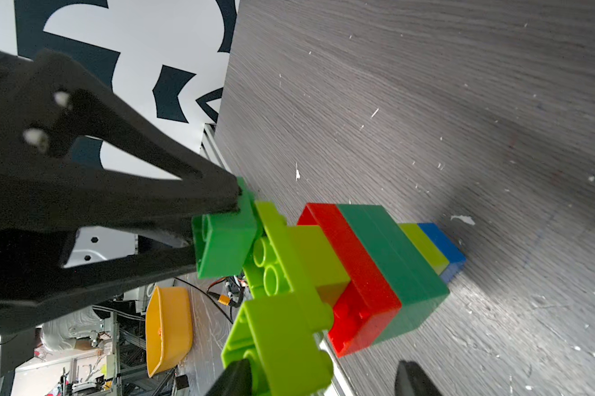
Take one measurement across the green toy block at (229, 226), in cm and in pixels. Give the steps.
Actual size ~ 3.0 cm
Opposite edges: (192, 231), (259, 223)
Apparent size = sqrt((259 - 192)**2 + (231 - 223)**2) = 67 px
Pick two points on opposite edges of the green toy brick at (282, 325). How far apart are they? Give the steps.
Actual size ~ 3.2 cm
Opposite edges: (233, 325), (330, 326)
Apparent size = sqrt((330 - 233)**2 + (326 - 325)**2) = 97 px
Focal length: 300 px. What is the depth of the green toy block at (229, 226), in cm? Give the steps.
Depth = focal length * actual size / apparent size = 300 * 3.0 / 67 = 13.4 cm
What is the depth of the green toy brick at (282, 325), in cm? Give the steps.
Depth = focal length * actual size / apparent size = 300 * 3.2 / 97 = 9.9 cm
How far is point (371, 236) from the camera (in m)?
0.15
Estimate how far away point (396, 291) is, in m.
0.13
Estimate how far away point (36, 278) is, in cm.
10.5
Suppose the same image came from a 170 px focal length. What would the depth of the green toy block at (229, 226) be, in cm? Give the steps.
Depth = focal length * actual size / apparent size = 170 * 3.0 / 67 = 7.6 cm
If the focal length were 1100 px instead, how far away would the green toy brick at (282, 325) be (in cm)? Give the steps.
Depth = focal length * actual size / apparent size = 1100 * 3.2 / 97 = 36.3 cm
